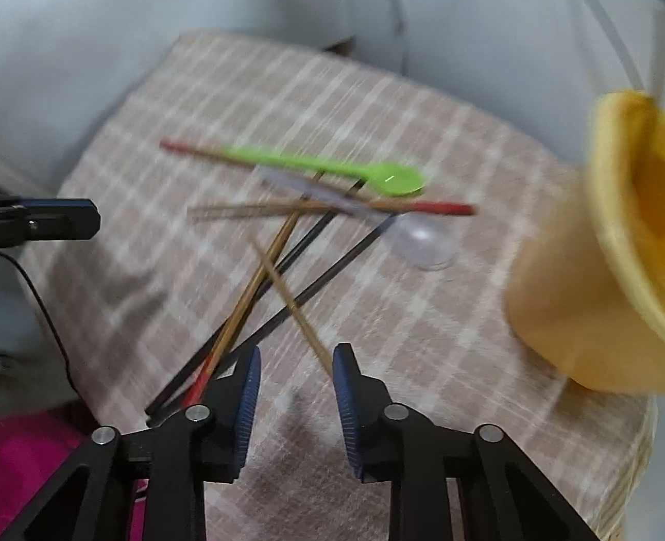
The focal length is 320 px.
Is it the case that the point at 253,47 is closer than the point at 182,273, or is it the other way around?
the point at 182,273

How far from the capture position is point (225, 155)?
252mm

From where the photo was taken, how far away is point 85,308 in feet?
0.765

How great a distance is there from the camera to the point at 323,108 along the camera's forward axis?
25.4cm

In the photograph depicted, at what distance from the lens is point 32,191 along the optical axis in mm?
342

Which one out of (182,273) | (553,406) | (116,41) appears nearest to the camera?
(553,406)

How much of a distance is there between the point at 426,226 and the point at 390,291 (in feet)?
0.174

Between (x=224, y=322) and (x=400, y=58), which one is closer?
(x=224, y=322)

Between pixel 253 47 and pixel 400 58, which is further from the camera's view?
pixel 400 58

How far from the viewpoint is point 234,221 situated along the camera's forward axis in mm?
235

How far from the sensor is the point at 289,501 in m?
0.172

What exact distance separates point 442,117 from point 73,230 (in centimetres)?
27.8

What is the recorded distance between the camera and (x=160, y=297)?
225 millimetres

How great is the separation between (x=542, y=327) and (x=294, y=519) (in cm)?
19.8

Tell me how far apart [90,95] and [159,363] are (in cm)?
40.0

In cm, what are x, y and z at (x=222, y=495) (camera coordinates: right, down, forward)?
(-7.4, 16.4, 17.6)

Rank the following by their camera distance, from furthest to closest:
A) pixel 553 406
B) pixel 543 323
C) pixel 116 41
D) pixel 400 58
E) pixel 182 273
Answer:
pixel 400 58 > pixel 116 41 > pixel 182 273 > pixel 553 406 > pixel 543 323

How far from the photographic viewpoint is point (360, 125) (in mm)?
244

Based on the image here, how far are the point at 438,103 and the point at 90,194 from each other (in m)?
0.373

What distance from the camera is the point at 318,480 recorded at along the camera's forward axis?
17.5 centimetres

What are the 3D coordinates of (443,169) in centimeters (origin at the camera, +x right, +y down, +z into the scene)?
(8.6, -7.6, 22.3)

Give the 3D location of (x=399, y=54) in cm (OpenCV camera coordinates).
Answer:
(11.5, -33.4, 40.5)

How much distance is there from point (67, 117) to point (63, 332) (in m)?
0.325
